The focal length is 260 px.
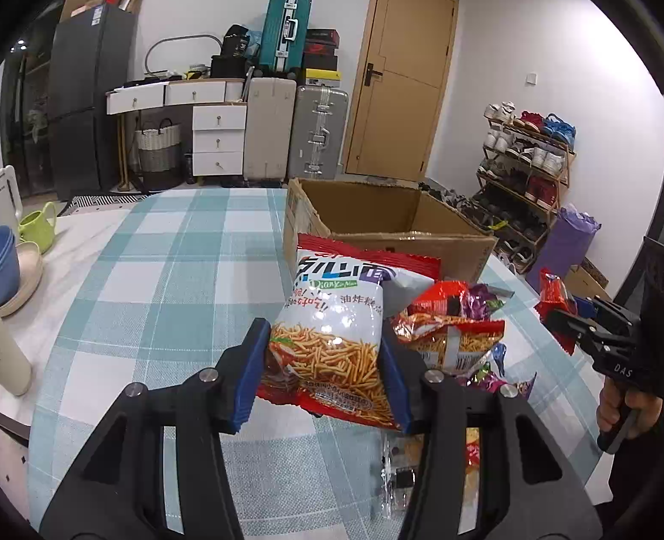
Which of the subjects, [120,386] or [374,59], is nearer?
[120,386]

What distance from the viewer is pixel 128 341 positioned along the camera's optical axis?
23.8 centimetres

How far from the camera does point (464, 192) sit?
2.806 m

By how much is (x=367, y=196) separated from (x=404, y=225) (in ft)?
0.363

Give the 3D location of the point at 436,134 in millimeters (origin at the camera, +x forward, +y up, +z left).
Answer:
(3167, 1901, -1520)

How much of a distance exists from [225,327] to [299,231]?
15.5cm

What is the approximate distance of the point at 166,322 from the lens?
280mm

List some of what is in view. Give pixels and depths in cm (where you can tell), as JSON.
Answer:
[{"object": "shoe rack", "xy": [525, 169], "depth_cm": 169.8}, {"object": "open cardboard box", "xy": [393, 229]}, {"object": "pale bottle", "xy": [6, 357]}, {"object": "green cup", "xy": [40, 229]}]

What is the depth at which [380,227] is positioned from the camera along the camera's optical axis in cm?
47.7

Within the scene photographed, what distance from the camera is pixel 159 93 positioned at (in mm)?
1294

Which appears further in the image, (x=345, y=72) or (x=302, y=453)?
(x=345, y=72)

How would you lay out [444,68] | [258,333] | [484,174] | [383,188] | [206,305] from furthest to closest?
1. [444,68]
2. [484,174]
3. [383,188]
4. [206,305]
5. [258,333]

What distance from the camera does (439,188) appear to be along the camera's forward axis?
10.405ft

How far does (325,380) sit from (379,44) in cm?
337.7

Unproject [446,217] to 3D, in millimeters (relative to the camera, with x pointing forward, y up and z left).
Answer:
(408, 87, -196)

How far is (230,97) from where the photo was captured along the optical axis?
153.6cm

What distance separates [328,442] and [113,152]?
2.809 metres

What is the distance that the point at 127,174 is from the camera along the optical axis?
1.742m
